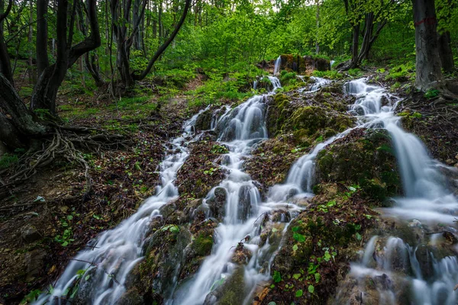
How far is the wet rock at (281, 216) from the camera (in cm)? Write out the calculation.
Edges: (272, 215), (290, 215)
Real size ~ 31.6 cm
Size in the image = 290 - 272 = 18 px
Focal length ~ 210 px
Depth = focal length * real size / size in the image = 210 * 31.6 / 18 = 368.7 cm
